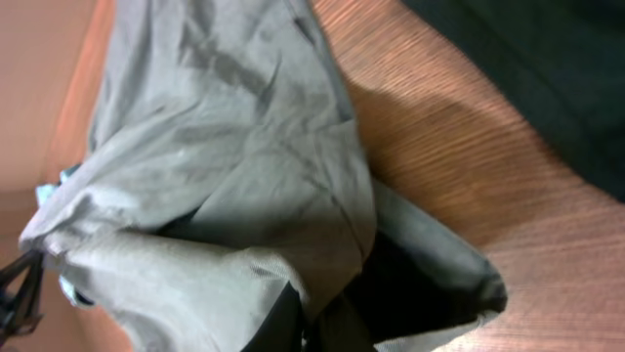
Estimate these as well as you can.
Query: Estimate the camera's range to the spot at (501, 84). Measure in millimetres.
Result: About 142 millimetres from the camera.
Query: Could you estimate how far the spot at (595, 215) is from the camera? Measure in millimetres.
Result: It's 132 millimetres away.
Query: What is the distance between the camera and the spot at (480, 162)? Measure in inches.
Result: 6.2 inches from the camera.
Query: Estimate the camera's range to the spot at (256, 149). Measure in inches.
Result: Roughly 9.3 inches.
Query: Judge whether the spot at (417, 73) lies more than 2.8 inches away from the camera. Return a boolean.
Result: true
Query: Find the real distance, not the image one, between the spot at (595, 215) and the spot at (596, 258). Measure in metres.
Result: It's about 0.019 metres.
